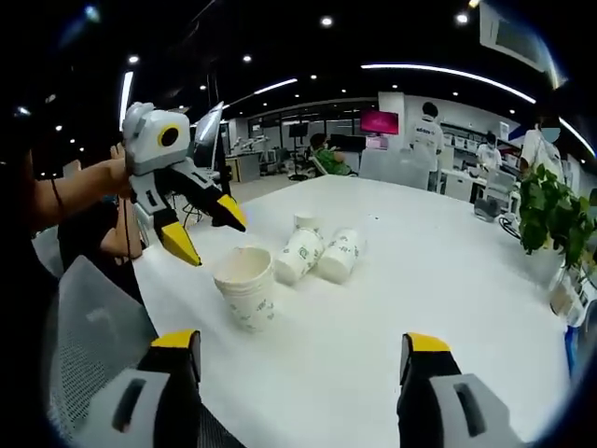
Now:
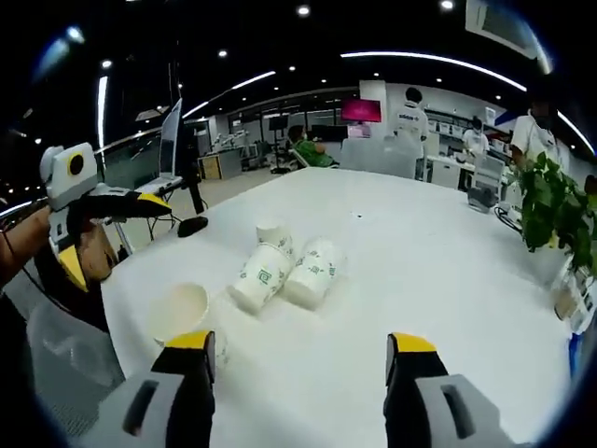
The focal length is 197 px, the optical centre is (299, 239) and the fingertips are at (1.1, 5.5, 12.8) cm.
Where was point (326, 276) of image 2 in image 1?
[352, 256]
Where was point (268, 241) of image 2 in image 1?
[305, 227]
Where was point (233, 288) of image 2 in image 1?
[278, 261]
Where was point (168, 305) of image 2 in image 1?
[232, 263]
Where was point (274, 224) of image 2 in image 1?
[310, 215]
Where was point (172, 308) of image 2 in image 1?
[237, 265]
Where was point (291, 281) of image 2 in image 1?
[325, 257]
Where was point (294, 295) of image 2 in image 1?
[325, 270]
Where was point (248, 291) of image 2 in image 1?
[290, 263]
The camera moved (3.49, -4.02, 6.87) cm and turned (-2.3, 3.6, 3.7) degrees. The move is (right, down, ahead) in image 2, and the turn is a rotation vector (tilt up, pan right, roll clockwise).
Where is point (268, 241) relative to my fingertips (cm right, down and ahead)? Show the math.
In image 1: (305, 227)
Lens distortion: small
With the camera's turn undone = (305, 227) rotated by (2.3, -3.6, -3.7) degrees = (292, 219)
Shift in x = 292 - 268 = 24 px
Pixels from centre = 292 - 299 = -7 px
Depth = (focal length * move right - pixels from centre * move ahead) / shift = (197 * 3.49 - (-7) * 6.87) / 24 = (687.53 - (-48.09)) / 24 = 735.62 / 24 = 30.7 cm
Right of the camera = (x - centre x) * depth / focal length = (268 - 299) * 30.7 / 197 = -4.8 cm
Down from the camera = (y - centre y) * depth / focal length = (241 - 239) * 30.7 / 197 = 0.3 cm
Offset = (right, down, depth) - fingertips = (-4.8, 0.3, 30.7) - (1.1, 5.5, 12.8) = (-5.9, -5.2, 17.9) cm
Would closing now pinch that exact spot? no
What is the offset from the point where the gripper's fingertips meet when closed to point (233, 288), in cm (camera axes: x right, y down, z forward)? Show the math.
In image 1: (278, 261)
Lens distortion: too large to triangulate
Estimated depth ~ 24.3 cm
Right of the camera ~ -8.6 cm
Down from the camera ~ 6.4 cm
Offset = (right, down, depth) - fingertips = (-8.6, 6.4, 24.3) - (1.1, 5.5, 12.8) = (-9.7, 0.9, 11.5) cm
Would closing now pinch that exact spot? no
